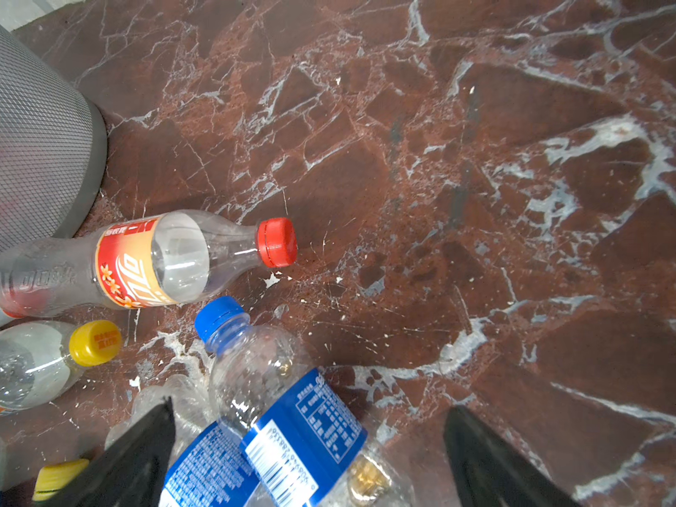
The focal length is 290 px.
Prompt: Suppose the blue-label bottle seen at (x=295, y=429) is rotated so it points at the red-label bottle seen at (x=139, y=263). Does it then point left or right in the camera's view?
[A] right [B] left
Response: B

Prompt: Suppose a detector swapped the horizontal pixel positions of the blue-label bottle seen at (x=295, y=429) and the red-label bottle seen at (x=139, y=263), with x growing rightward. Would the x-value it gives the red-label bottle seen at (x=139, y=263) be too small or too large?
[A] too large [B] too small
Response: A

